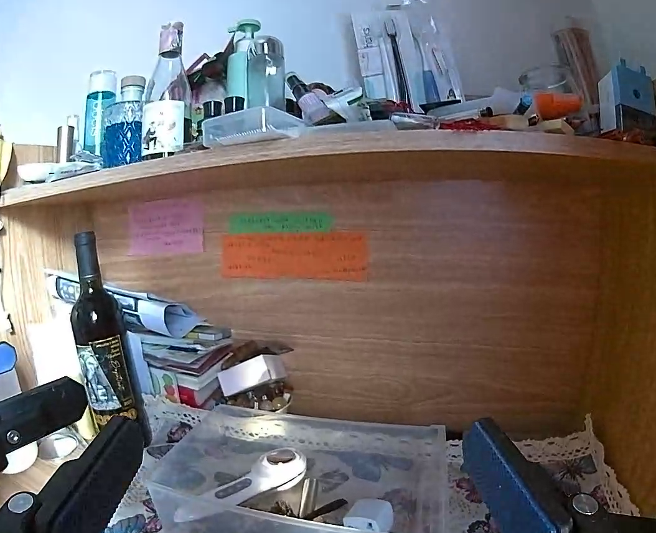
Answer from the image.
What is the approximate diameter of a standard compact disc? A standard compact disc is about 12 centimetres in diameter.
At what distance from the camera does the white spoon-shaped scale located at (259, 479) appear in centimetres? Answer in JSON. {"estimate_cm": 34}
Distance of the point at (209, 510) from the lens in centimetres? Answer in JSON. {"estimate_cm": 25}
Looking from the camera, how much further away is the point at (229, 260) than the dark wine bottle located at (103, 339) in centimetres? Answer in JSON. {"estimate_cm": 15}
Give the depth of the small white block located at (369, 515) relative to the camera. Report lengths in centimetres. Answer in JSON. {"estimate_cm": 28}
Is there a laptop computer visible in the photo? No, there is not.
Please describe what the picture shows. The picture shows a wooden shelf unit with bottles and assorted items on top, and a dark bottle, a stack of papers and books, and a clear plastic container below, with parts of a gripper at the lower edges.
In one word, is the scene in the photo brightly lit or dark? Bright
